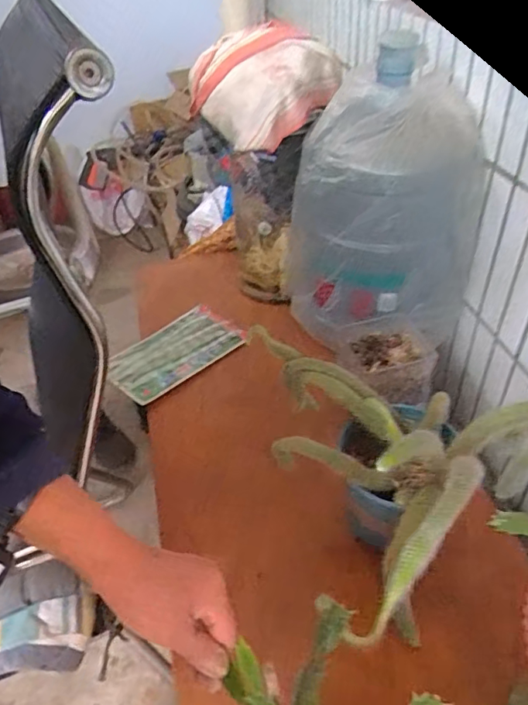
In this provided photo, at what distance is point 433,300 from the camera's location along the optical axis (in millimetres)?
960

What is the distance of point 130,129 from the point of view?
210.0cm

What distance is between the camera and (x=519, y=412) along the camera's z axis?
1.977 ft

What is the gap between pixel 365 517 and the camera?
25.15 inches

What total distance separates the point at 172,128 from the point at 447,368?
5.054ft

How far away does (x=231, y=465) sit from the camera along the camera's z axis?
854mm

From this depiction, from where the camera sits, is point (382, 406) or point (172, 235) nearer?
point (382, 406)

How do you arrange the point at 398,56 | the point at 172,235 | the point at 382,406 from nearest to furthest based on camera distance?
the point at 382,406 → the point at 398,56 → the point at 172,235

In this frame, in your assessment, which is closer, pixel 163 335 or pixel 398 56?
pixel 398 56

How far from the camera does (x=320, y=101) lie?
94.9 centimetres

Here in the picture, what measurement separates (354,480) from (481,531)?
0.702 ft

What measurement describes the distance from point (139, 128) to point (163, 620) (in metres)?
2.036

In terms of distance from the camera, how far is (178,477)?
0.883 meters

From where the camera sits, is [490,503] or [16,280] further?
[16,280]

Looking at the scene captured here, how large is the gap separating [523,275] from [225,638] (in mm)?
685

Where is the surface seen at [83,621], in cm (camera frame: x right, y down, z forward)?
(-24.5, 36.5, 72.3)

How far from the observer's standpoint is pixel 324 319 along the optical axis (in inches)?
37.56

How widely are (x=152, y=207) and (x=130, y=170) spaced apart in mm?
161

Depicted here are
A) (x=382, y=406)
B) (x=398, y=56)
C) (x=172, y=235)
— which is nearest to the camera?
(x=382, y=406)

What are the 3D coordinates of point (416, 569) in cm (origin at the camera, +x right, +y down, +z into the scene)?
(12.4, 17.7, 43.5)

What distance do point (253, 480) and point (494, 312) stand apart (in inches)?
19.33

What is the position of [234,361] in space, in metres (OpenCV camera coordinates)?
(-0.053, 0.016, 0.979)

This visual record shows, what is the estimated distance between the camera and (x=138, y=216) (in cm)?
215.9
